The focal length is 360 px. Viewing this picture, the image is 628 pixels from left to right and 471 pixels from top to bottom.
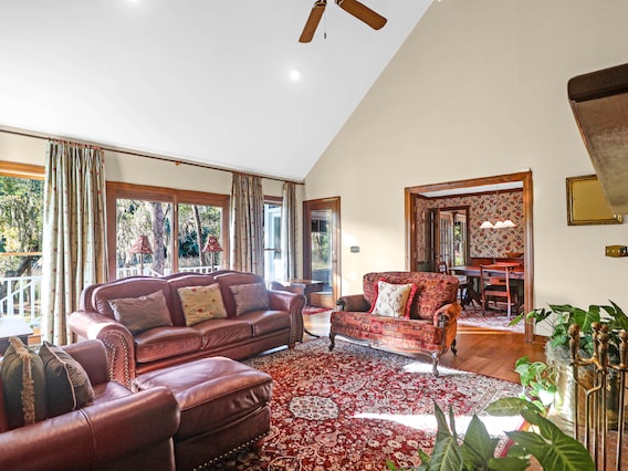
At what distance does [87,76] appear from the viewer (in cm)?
370

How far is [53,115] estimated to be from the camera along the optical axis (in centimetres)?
391

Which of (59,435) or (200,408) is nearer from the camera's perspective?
(59,435)

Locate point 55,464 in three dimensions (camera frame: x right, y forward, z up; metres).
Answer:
(-0.89, 1.23, -0.79)

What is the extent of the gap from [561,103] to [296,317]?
3.94 metres

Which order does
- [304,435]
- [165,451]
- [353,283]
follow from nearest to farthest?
[165,451], [304,435], [353,283]

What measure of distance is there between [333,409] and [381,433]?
433mm

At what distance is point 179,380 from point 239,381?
0.38 m

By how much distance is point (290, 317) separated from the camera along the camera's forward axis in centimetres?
417

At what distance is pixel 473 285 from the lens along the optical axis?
23.6ft

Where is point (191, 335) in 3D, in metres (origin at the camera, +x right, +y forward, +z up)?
(-1.13, 3.32, -0.92)

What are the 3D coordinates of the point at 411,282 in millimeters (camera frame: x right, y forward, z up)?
(1111, 4127, -534)

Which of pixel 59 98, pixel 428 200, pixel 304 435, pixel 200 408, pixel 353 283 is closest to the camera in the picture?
pixel 200 408

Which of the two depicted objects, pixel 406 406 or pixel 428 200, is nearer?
pixel 406 406

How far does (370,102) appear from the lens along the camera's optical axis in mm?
5933

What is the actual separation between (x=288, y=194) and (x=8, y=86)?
14.0 ft

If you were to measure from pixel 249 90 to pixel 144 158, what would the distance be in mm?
1755

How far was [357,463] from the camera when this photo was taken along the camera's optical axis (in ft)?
6.63

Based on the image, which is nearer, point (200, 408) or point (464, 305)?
point (200, 408)

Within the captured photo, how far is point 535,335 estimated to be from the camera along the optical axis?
4.42 m

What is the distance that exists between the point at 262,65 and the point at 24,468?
4.47 m

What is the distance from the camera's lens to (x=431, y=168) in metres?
5.33

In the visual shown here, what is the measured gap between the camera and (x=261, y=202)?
6342 millimetres
